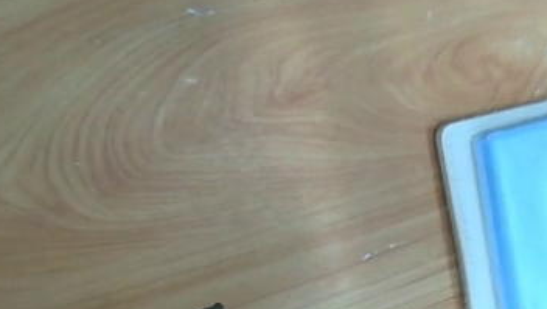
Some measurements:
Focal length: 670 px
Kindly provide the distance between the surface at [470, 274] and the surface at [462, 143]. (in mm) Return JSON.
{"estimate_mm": 45}

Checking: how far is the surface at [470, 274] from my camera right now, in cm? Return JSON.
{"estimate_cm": 22}

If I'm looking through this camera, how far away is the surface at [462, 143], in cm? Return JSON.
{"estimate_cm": 22}

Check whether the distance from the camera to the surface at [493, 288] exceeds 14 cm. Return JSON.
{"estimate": true}

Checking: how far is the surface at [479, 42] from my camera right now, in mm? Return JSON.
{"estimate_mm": 229}

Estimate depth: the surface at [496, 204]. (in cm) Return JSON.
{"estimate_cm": 22}

